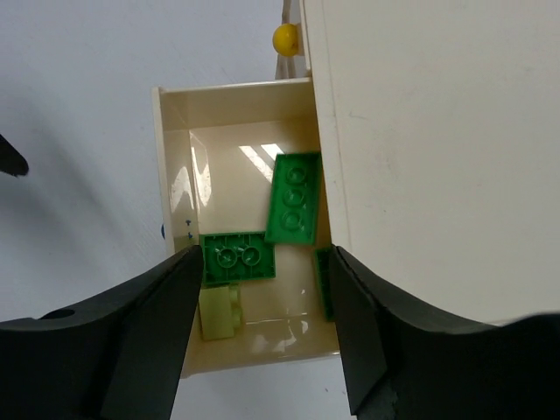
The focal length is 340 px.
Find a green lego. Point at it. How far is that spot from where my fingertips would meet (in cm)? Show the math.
Where the fingertips would meet: pixel (265, 253), depth ≈ 14.9 cm
Green lego: pixel (296, 181), depth ≈ 23.2 cm
Forward = object depth - fingertip depth = 23.2 - 14.9 = 8.3 cm
Right of the fingertips ≈ 1.7 cm
Down from the fingertips ≈ -3.9 cm
Total distance = √(forward² + right² + down²) = √(8.3² + 1.7² + (-3.9)²) = 9.3 cm
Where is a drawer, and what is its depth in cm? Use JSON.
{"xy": [220, 135], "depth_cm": 24.5}
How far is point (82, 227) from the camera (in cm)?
39.8
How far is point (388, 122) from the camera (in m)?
0.179
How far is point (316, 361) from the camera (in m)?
0.417
